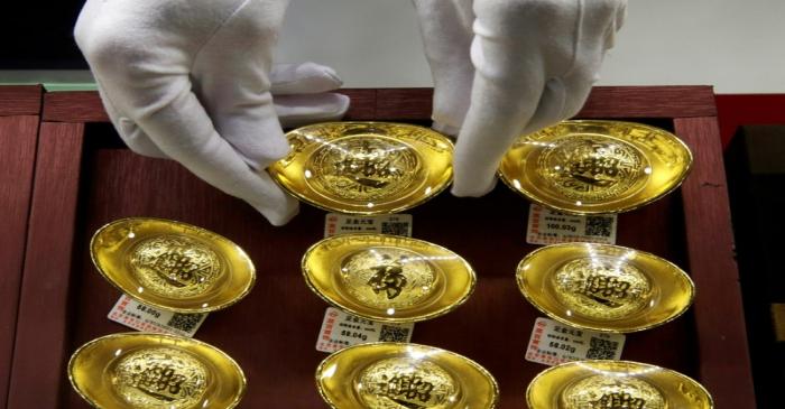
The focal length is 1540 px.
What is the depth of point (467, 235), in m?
0.600
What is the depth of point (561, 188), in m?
0.588
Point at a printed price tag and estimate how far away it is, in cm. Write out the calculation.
Position in the image: (571, 344)
Opposite edges: (529, 342), (624, 345)
Size in the image = √((624 − 529)² + (345 − 342)²) = 95 px
Physical size ≈ 3.6 cm
Depth = focal length × physical size / size in the image = 1540 × 3.6 / 95 = 58.4 cm
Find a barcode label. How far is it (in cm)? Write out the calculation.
Position in the image: (154, 318)
Opposite edges: (110, 310), (201, 325)
Size in the image = √((201 − 110)² + (325 − 310)²) = 92 px
Physical size ≈ 3.5 cm
Depth = focal length × physical size / size in the image = 1540 × 3.5 / 92 = 58.6 cm
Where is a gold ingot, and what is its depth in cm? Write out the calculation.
Position in the image: (596, 166)
Opposite edges: (499, 168), (690, 161)
Size in the image = √((690 − 499)² + (168 − 161)²) = 191 px
Physical size ≈ 7.3 cm
Depth = focal length × physical size / size in the image = 1540 × 7.3 / 191 = 58.9 cm
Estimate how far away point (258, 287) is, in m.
0.599
